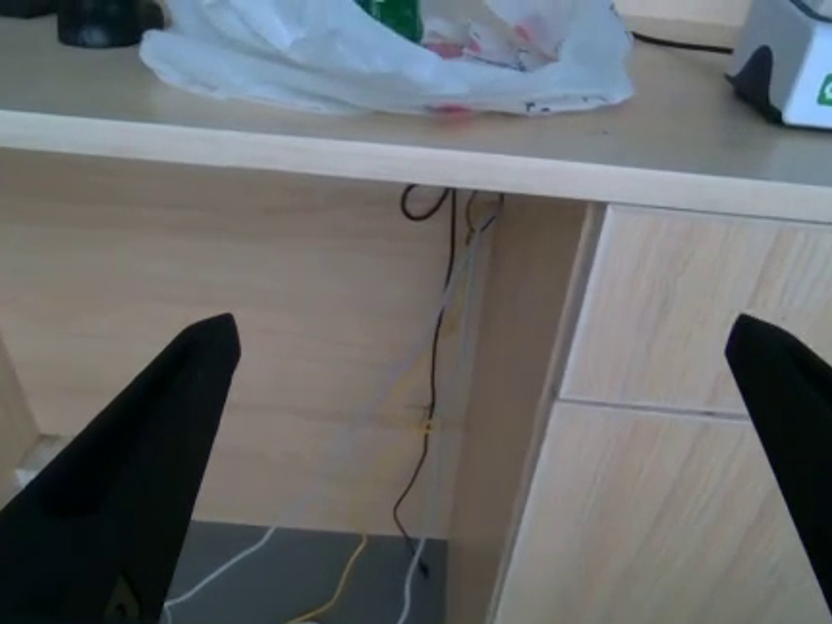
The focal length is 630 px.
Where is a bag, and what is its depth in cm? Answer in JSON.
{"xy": [336, 78], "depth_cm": 28.9}
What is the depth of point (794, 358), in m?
0.112
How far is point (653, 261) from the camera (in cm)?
34.1
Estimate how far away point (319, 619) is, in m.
1.033
